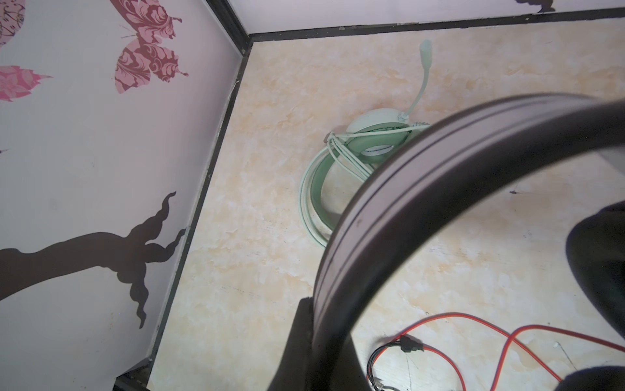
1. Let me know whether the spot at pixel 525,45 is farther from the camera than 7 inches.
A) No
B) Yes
B
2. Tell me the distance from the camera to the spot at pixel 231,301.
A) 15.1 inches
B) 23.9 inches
A
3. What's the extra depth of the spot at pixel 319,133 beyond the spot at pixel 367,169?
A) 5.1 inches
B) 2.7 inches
A
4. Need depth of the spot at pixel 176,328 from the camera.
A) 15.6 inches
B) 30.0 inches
A
